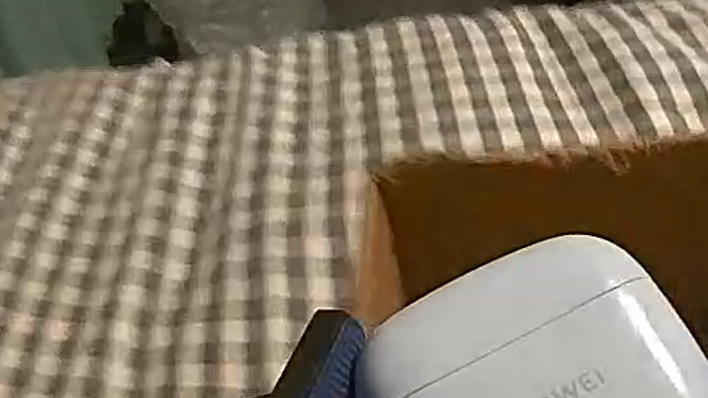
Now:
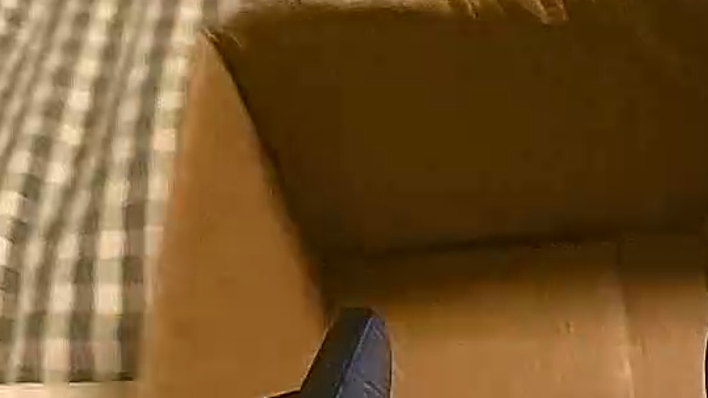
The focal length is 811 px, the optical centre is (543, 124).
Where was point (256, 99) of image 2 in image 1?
[399, 226]
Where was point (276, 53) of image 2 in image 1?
[420, 193]
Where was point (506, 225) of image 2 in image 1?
hidden
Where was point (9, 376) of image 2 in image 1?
out of view
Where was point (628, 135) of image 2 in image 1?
[666, 254]
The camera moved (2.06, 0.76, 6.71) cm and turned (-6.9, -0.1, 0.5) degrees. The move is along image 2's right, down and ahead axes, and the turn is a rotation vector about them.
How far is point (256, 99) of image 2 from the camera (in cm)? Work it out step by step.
Match in image 1: (399, 226)
Lens distortion: too large to triangulate
Depth: about 17.1 cm
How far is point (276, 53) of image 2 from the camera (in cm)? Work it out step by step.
Match in image 1: (420, 193)
Lens distortion: too large to triangulate
Depth: about 16.2 cm
